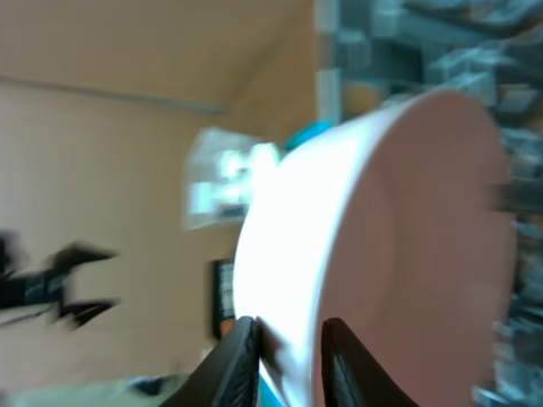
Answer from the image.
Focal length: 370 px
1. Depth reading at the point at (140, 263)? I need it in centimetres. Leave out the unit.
109.7
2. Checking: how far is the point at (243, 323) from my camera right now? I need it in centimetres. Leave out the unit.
8.6
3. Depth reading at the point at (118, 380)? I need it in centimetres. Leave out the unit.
107.6
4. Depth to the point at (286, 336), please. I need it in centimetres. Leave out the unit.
8.0
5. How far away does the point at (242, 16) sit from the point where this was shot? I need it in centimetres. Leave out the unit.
59.3
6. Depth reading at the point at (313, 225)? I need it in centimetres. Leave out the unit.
8.3
